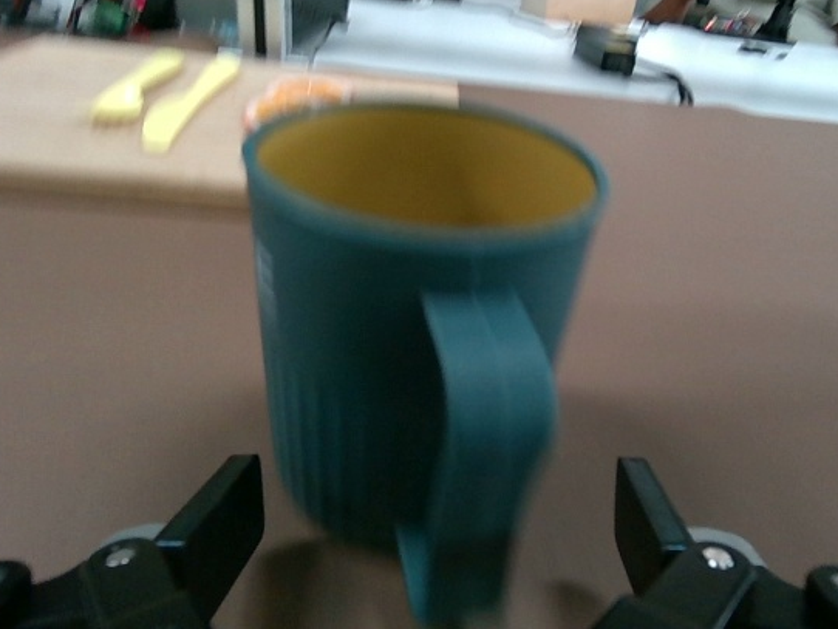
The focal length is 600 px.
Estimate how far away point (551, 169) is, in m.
0.152
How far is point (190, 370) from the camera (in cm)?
19.6
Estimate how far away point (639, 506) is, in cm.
12.9
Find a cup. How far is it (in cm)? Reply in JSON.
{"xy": [473, 251], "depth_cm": 9.8}
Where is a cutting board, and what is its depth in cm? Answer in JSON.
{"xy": [40, 142], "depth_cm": 30.1}
